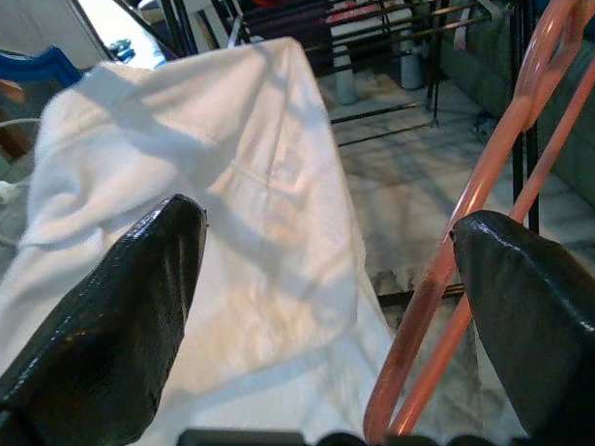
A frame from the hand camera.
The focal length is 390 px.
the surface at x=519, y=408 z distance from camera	7.8 centimetres
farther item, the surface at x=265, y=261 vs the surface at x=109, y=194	the surface at x=265, y=261
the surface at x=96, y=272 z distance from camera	6.8 centimetres
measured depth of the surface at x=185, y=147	21.1 centimetres
